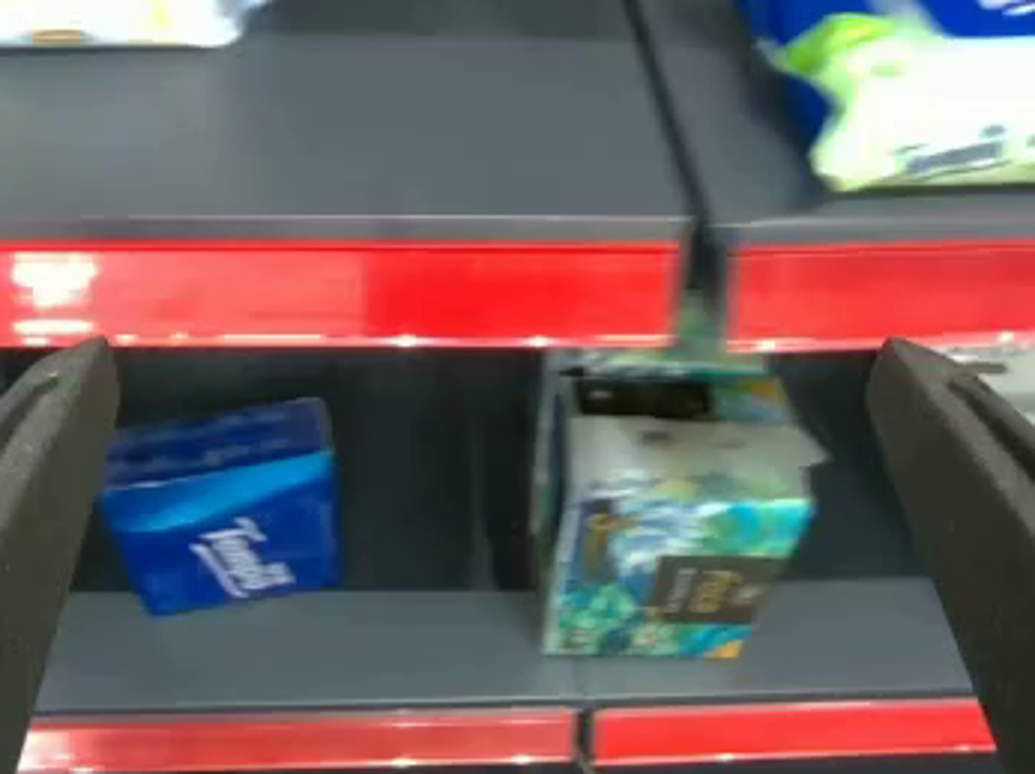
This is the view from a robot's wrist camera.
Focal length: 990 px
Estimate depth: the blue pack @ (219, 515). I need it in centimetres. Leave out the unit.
65.6

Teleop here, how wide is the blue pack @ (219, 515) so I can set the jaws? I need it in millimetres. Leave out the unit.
150

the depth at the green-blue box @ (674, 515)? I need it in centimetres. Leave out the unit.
56.0

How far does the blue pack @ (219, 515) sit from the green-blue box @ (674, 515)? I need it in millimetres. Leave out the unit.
291

